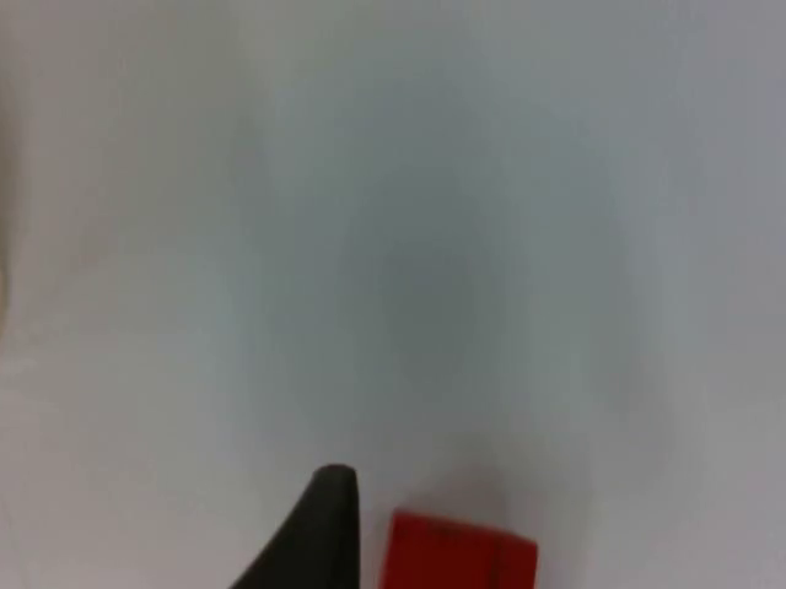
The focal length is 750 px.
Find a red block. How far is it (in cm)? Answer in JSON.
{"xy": [461, 560], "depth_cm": 24.9}
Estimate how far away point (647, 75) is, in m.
0.360
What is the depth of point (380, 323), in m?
0.317
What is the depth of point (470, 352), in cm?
31.3
